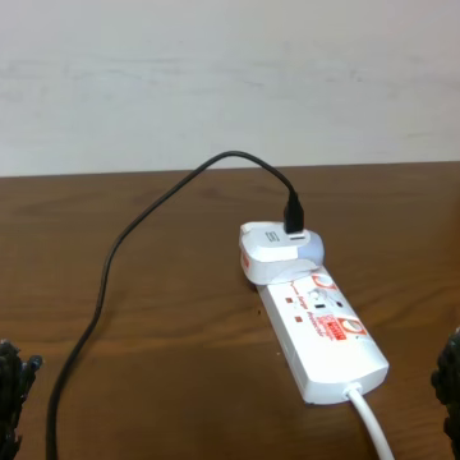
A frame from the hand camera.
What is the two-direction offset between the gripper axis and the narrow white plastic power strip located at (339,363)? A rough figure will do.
The gripper should go 8 centimetres right and 13 centimetres down.
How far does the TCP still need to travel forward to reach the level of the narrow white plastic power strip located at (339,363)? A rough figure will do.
About 15 centimetres, forward only.
